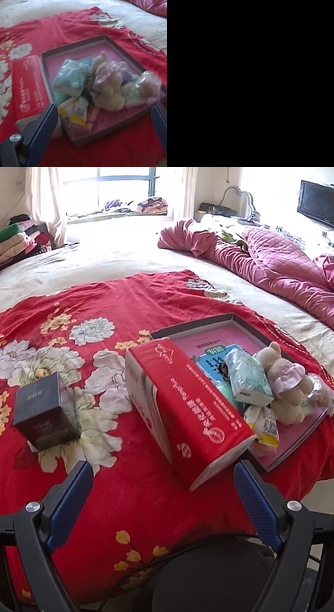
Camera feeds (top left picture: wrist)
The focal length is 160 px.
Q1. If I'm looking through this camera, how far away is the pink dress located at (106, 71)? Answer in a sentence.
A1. I'd estimate 288 mm.

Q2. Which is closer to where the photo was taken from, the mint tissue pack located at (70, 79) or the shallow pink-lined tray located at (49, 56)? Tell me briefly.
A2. the mint tissue pack

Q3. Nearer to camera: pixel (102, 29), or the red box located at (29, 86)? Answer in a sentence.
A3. The closer one is the red box located at (29, 86).

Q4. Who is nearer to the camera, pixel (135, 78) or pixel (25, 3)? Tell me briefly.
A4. Pixel (135, 78).

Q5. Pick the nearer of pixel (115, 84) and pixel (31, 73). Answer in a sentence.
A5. Pixel (115, 84) is nearer the lens.

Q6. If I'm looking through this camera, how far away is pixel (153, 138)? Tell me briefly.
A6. Roughly 272 mm.

